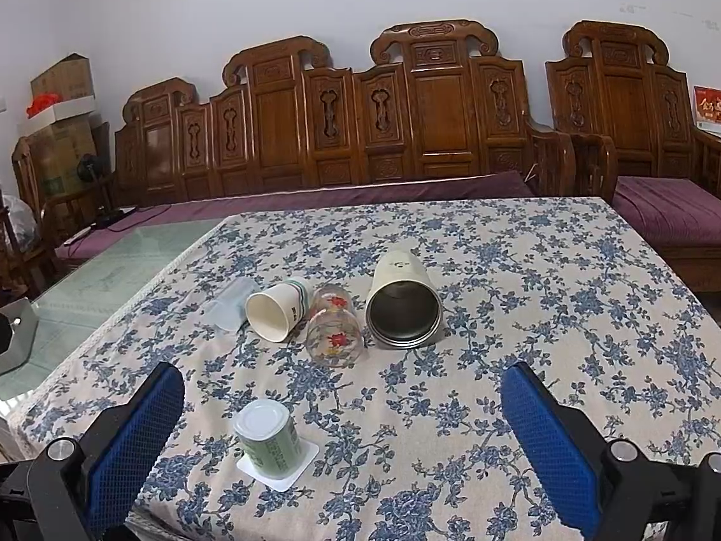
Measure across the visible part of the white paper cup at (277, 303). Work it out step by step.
Actual span ≈ 6.6 cm
Edge pixels: (270, 287), (290, 333)
Span in pixels = √((290 − 270)² + (333 − 287)²) = 50 px
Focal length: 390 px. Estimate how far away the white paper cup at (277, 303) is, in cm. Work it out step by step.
Depth = focal length × actual span ÷ span in pixels = 390 × 6.6 ÷ 50 = 51.5 cm
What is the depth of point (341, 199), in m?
1.46
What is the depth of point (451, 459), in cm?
31.9
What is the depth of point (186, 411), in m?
0.42
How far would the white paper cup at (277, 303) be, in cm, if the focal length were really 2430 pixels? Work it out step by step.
Depth = focal length × actual span ÷ span in pixels = 2430 × 6.6 ÷ 50 = 320.8 cm
